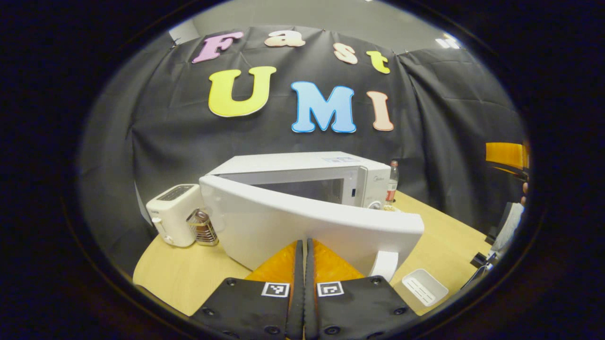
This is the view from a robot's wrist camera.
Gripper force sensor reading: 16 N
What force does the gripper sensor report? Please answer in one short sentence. The gripper sensor reports a force of 16 N.
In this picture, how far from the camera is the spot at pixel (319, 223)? 13.7 cm
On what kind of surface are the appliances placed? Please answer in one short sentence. They are placed on a light wooden table.
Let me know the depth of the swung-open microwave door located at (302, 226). 14.7 cm
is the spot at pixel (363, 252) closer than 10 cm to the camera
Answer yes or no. no
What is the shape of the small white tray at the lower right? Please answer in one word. Rectangular
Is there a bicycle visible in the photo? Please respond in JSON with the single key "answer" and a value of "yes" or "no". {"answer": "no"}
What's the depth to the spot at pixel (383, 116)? 81.1 cm
